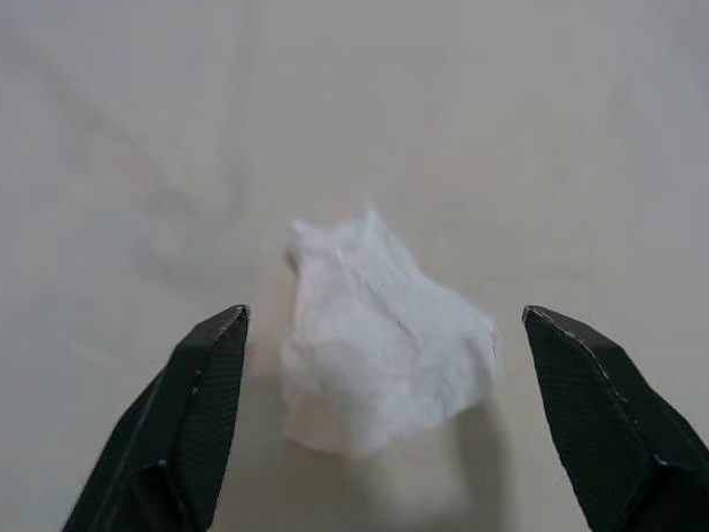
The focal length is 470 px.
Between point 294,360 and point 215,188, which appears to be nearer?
point 294,360

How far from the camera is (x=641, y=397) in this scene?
0.239ft

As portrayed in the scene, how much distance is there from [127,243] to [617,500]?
0.552 feet

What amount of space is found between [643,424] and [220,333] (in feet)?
0.23

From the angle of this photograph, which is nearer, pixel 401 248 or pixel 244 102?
pixel 401 248

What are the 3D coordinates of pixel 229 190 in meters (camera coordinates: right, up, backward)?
(-0.051, 0.030, -0.188)

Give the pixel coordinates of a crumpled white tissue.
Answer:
[380,329]

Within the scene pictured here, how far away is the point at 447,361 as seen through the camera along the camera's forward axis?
14.6 centimetres

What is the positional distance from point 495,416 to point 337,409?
0.05 metres

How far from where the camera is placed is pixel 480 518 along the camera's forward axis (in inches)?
5.18

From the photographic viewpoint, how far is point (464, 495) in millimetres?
133

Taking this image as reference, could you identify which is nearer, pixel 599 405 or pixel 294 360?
pixel 599 405

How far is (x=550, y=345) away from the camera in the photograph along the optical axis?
97mm

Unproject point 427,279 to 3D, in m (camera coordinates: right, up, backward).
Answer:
(0.026, -0.005, -0.164)

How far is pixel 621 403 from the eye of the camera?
0.07 metres

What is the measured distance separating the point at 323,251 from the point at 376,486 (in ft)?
0.26

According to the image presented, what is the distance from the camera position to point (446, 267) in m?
0.17

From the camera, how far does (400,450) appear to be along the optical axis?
136mm
